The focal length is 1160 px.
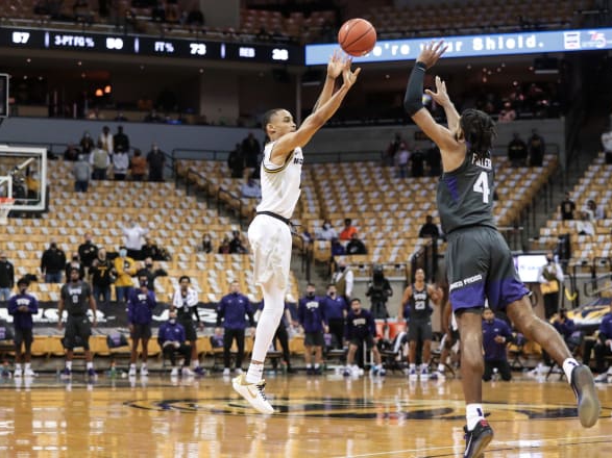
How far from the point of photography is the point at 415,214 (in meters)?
31.7

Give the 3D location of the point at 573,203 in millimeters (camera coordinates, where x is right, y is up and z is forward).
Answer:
(6952, 663, 30243)

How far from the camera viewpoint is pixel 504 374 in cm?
1989

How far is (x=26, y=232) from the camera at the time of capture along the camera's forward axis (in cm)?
2800

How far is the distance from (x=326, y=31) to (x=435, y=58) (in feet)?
97.6

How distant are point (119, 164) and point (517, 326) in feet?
86.4

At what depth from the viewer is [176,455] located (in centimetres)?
784

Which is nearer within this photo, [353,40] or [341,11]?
[353,40]

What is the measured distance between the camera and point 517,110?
36834mm

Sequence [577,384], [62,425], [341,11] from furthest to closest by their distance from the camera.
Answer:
1. [341,11]
2. [62,425]
3. [577,384]

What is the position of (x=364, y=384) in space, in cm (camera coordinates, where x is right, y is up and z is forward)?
(93, -248, 1850)

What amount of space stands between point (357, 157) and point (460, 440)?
2903 centimetres

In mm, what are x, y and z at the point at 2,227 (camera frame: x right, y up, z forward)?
(-7281, 38, 27804)

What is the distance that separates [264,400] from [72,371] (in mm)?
14332

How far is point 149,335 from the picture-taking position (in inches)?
868

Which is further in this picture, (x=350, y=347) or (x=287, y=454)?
(x=350, y=347)

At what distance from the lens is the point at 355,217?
1283 inches

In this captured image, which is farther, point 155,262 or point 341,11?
point 341,11

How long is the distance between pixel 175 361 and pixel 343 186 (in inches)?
501

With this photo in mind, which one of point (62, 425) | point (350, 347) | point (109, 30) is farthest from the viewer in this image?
point (109, 30)

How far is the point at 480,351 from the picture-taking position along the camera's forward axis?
24.0 feet

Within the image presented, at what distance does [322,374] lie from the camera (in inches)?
893

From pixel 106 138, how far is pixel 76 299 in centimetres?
1322
